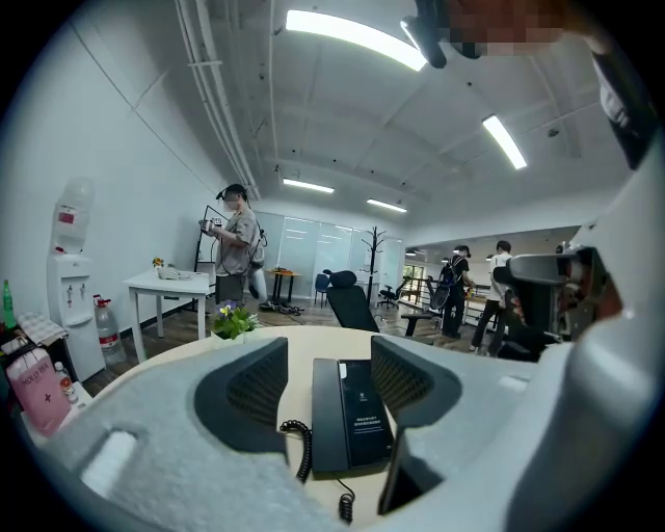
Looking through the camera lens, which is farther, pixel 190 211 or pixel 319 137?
pixel 319 137

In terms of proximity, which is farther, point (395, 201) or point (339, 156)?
point (395, 201)

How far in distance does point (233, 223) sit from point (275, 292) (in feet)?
8.92

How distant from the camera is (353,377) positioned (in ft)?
0.79

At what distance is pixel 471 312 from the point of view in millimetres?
3135

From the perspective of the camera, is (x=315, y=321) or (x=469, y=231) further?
(x=469, y=231)

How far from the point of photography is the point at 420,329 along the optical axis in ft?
8.91

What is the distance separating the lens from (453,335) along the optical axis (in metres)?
2.36

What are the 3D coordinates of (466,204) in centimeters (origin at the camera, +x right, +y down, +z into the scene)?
(363.8, -161.0, 336.0)

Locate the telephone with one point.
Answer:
[351, 424]

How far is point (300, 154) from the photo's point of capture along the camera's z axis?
11.194 ft

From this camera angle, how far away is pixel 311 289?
14.780ft

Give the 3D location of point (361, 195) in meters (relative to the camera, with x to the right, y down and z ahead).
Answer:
(0.978, -2.275, 5.007)

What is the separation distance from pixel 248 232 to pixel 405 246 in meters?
5.39

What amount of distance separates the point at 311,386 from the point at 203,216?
3176mm

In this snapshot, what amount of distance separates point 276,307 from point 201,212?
2.21 metres

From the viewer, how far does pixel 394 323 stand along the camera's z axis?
3.17 m

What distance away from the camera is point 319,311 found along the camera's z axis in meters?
3.42
